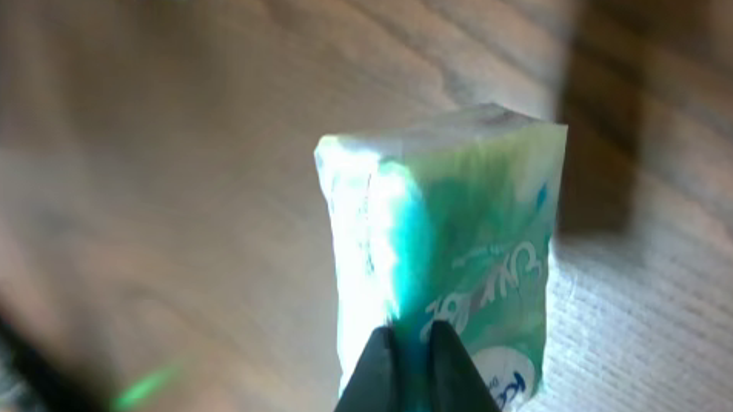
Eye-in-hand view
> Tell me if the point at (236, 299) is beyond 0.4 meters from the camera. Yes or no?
No.
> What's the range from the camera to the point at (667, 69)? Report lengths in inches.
4.8 inches.
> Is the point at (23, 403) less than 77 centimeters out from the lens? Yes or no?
Yes.
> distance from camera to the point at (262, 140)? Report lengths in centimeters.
21.9 centimeters.
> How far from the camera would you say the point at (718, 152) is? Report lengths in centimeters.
12.2 centimeters.
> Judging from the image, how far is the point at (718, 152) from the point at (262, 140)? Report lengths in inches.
6.6 inches.
